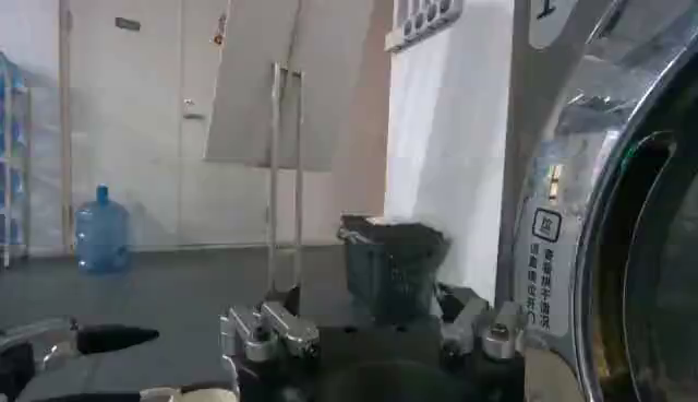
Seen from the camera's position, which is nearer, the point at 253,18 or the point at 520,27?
the point at 520,27

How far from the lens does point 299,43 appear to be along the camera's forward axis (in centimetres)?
135.3

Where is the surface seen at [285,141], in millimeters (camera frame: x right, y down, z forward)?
(-259, -252, 1394)

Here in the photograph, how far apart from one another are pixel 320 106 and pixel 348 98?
6.37 inches

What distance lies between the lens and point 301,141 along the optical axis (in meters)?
1.442

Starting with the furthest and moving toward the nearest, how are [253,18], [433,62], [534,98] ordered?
1. [433,62]
2. [253,18]
3. [534,98]

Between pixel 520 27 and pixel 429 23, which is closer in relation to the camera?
pixel 520 27

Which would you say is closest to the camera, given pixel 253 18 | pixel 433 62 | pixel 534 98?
pixel 534 98

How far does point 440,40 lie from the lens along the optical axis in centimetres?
174.3

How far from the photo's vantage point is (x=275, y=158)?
52.57 inches

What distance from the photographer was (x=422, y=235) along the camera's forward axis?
165.0 cm

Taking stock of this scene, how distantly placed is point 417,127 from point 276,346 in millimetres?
1833

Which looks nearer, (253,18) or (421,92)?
(253,18)

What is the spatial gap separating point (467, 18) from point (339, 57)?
2.000ft

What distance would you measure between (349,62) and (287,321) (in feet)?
5.067

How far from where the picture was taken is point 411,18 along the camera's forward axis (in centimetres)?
193.3

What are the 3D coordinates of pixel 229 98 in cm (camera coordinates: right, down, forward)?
(-41.7, -36.6, 121.4)

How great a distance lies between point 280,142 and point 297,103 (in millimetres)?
171

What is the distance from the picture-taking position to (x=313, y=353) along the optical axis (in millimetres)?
134

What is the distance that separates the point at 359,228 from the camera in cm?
160.2

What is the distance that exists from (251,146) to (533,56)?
1133mm

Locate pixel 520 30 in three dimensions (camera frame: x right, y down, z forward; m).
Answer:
(0.163, -0.169, 0.339)

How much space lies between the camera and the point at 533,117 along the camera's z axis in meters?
0.319
